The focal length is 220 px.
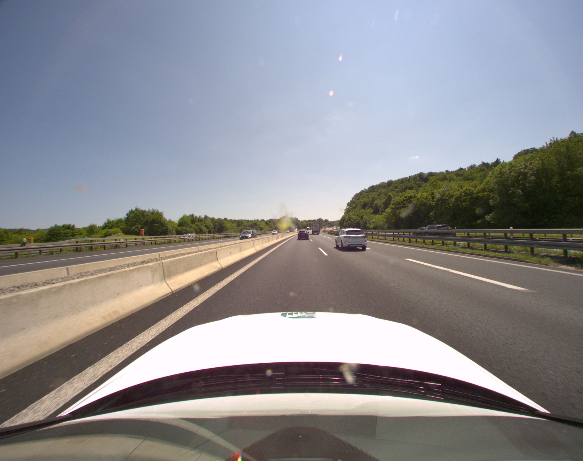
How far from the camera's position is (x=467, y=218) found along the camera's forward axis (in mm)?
50193

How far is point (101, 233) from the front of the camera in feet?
247

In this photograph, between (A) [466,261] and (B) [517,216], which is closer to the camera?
(A) [466,261]

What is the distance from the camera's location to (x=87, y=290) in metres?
3.50

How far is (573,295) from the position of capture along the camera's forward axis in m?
4.85

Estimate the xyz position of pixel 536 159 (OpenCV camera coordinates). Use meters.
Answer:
(44.02, -12.50, 39.92)

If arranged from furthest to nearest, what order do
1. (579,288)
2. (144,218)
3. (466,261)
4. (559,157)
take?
(144,218) > (559,157) > (466,261) > (579,288)

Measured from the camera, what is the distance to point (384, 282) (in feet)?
20.6

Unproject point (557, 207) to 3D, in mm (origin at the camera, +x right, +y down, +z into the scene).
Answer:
(43509, -3508, 36314)

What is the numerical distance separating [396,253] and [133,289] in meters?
13.3

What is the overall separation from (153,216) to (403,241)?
68745 millimetres

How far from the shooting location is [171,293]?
5.37 m

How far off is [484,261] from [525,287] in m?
5.56

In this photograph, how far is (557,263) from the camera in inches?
356

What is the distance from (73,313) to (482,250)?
1772 centimetres

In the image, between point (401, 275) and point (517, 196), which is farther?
point (517, 196)

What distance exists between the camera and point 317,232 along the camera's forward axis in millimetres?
74924

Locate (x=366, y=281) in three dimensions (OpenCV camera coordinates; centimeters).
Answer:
(207, 151, 634)

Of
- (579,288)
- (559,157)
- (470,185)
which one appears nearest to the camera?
(579,288)

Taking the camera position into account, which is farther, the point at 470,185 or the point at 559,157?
the point at 470,185

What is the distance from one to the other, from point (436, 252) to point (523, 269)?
597 centimetres

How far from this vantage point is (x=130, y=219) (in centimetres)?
7345

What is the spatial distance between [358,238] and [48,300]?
14.0 metres
